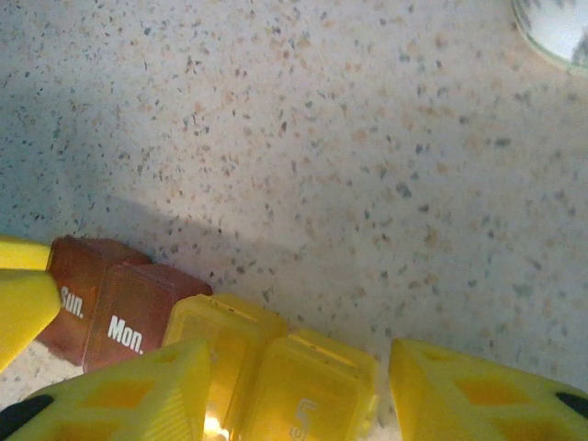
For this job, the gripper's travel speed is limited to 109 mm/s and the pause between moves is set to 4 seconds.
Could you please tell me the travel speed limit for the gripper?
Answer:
The gripper's travel speed limit is 109 mm/s.
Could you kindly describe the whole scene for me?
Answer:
A pale surface with brown and grey speckles fills most of the view, with part of a white object with a green pattern in the top right corner. Along the lower left is a row of pill organizer compartments, two dark red ones marked Sun. and Mon. followed by yellow ones. Yellow gripper parts reach in from the left and bottom edges.
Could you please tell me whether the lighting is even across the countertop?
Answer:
No, part of the surface on the left is in shadow while the rest is brighter.
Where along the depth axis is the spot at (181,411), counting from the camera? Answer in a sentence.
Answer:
It's about 2.8 inches away.
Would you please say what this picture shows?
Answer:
It shows a close view of a speckled surface with red and yellow pill organizer compartments near yellow gripper fingers.
